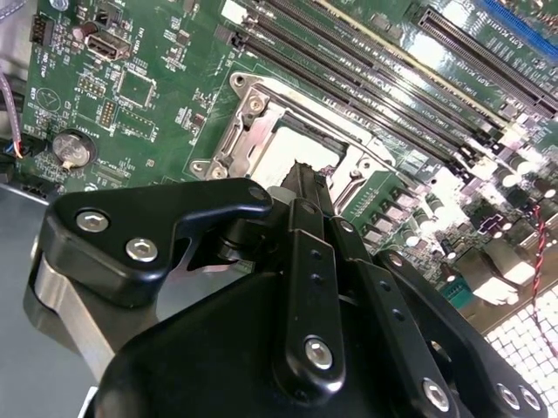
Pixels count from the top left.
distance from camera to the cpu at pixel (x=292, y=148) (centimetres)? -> 18.6
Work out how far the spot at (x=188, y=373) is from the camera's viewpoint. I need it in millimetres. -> 58
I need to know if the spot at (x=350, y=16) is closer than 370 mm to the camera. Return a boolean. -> true
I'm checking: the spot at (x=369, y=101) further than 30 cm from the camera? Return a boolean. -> false
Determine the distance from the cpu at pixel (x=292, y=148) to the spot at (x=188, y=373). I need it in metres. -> 0.144
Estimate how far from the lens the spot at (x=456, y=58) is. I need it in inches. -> 6.5
